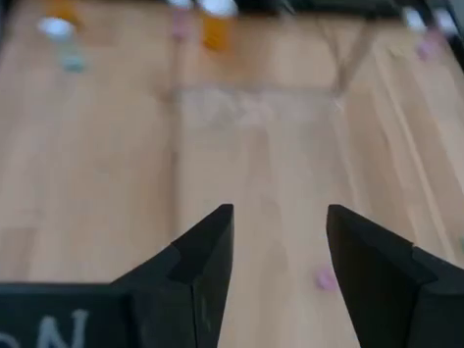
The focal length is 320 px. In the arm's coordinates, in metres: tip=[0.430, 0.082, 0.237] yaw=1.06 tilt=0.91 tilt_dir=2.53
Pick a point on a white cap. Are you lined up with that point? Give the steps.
White cap: pixel (57, 27)
Spot straight below the gripper: (231, 307)
Gap right in the image ≈ -0.218 m
Gap up in the image ≈ 0.295 m
Image right, in the arm's axes = (cos(yaw), sin(yaw)) = (cos(1.06), sin(1.06)) = (0.489, 0.872)
Image up, in the arm's axes = (-sin(yaw), cos(yaw)) = (-0.872, 0.489)
Move = gap right × image right + gap up × image up = -0.218 × (0.489, 0.872) + 0.295 × (-0.872, 0.489) = (-0.364, -0.046) m
New position = tip + move = (0.430, 0.082) + (-0.364, -0.046) = (0.066, 0.036) m
Distance to move = √((-0.364)² + (-0.046)²) = 0.367 m
Lined up (within 0.02 m)? 0.367 ≥ 0.02, so no
